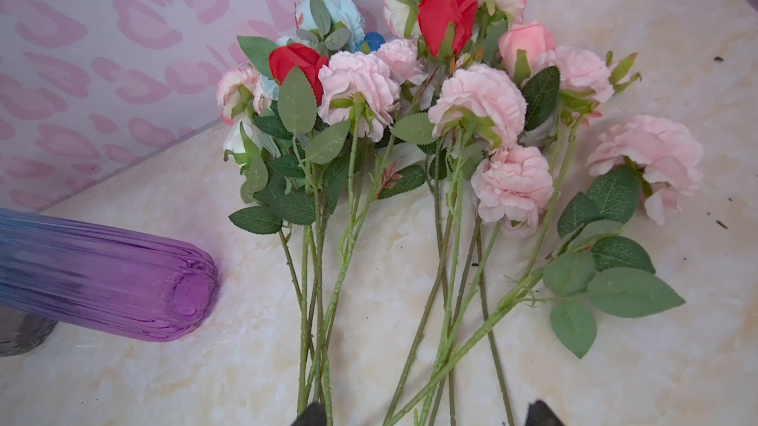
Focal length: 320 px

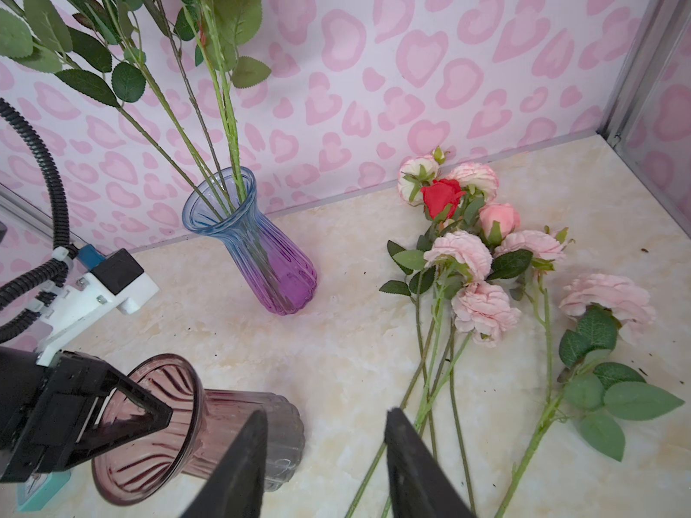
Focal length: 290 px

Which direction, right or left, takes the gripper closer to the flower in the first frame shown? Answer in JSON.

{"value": "right"}

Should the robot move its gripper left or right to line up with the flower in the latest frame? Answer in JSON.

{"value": "right"}

